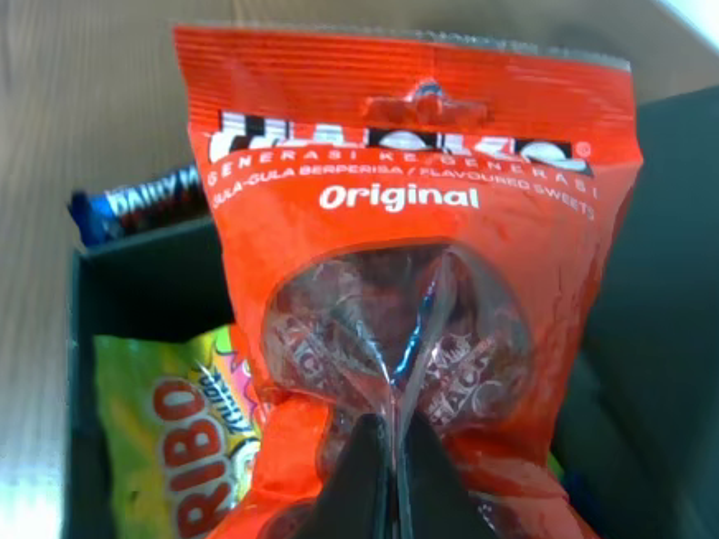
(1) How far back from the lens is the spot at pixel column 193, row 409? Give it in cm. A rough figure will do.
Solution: 24 centimetres
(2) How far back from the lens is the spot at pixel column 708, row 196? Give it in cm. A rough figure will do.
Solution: 22 centimetres
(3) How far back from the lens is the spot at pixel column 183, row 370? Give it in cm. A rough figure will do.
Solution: 25 centimetres
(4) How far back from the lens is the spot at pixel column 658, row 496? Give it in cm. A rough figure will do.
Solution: 16 centimetres
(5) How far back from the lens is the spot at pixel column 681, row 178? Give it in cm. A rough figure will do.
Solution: 22 centimetres
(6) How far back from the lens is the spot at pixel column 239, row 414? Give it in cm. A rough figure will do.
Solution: 25 centimetres
